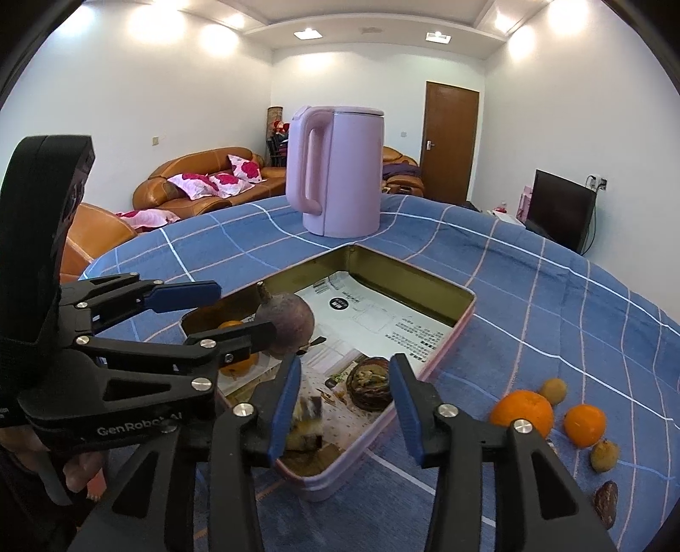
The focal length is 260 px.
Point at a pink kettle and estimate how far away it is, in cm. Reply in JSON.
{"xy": [334, 171], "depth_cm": 35.7}
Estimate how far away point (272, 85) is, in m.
3.300
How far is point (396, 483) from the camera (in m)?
0.118
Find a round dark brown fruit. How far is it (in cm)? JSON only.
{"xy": [287, 311], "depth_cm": 18.1}
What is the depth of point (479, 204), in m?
3.337
